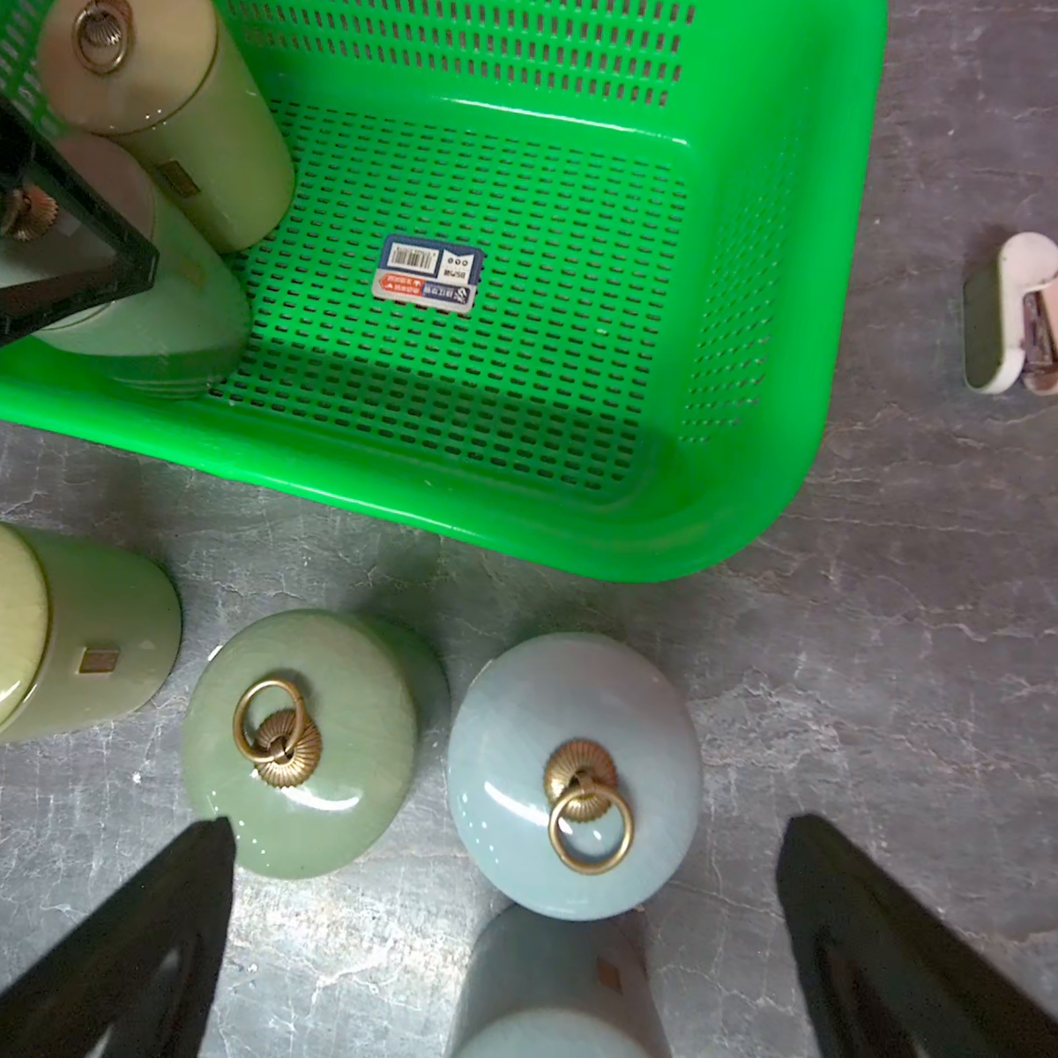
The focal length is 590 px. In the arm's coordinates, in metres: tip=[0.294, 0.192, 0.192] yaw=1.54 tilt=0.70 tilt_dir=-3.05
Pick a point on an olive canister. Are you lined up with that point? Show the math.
Olive canister: pixel (316, 692)
Spot straight below the gripper: (528, 769)
Gap right in the image ≈ -0.069 m
Gap up in the image ≈ 0.021 m
Image right, in the arm's axes = (cos(yaw), sin(yaw)) = (cos(1.54), sin(1.54)) = (0.031, 1.000)
Image up, in the arm's axes = (-sin(yaw), cos(yaw)) = (-1.000, 0.031)
Move = gap right × image right + gap up × image up = -0.069 × (0.031, 1.000) + 0.021 × (-1.000, 0.031) = (-0.023, -0.068) m
New position = tip + move = (0.294, 0.192) + (-0.023, -0.068) = (0.271, 0.124) m
Length of the move = √((-0.023)² + (-0.068)²) = 0.072 m
Lined up (within 0.02 m)? 0.072 ≥ 0.02, so no
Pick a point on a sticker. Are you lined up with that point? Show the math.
Sticker: pixel (428, 273)
Spot straight below the gripper: (528, 769)
Gap right in the image ≈ -0.057 m
Gap up in the image ≈ 0.218 m
Image right, in the arm's axes = (cos(yaw), sin(yaw)) = (cos(1.54), sin(1.54)) = (0.031, 1.000)
Image up, in the arm's axes = (-sin(yaw), cos(yaw)) = (-1.000, 0.031)
Move = gap right × image right + gap up × image up = -0.057 × (0.031, 1.000) + 0.218 × (-1.000, 0.031) = (-0.220, -0.050) m
New position = tip + move = (0.294, 0.192) + (-0.220, -0.050) = (0.074, 0.142) m
Length of the move = √((-0.220)² + (-0.050)²) = 0.226 m
Lined up (within 0.02 m)? 0.226 ≥ 0.02, so no
